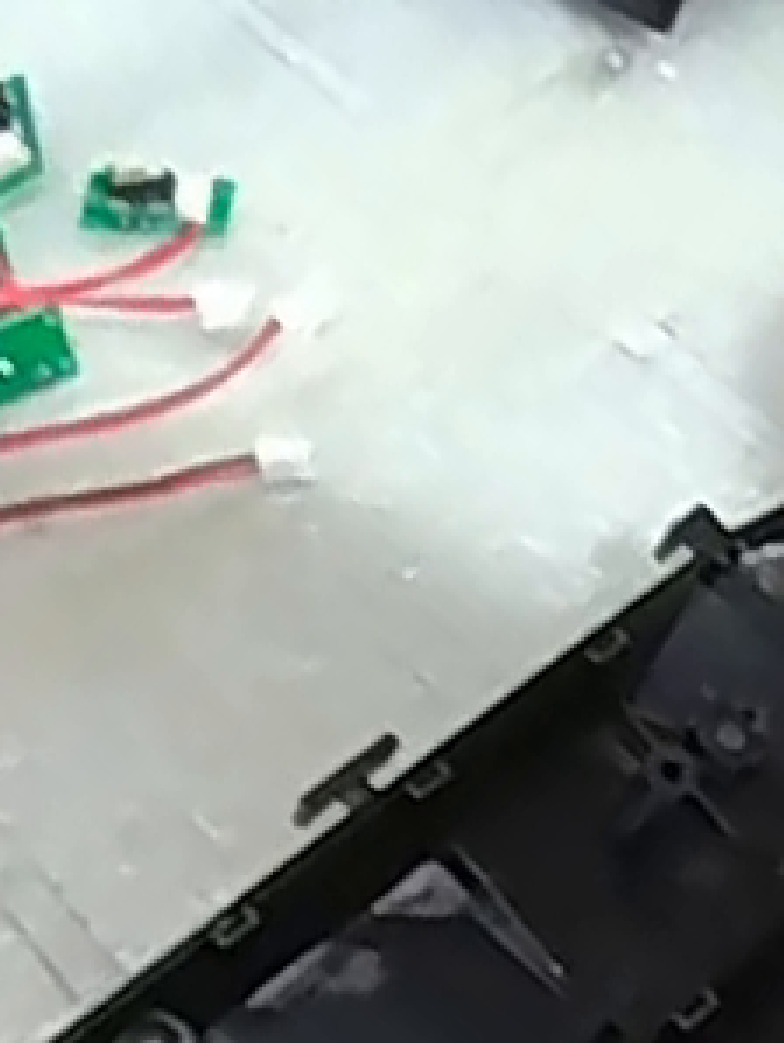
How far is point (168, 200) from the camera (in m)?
0.40
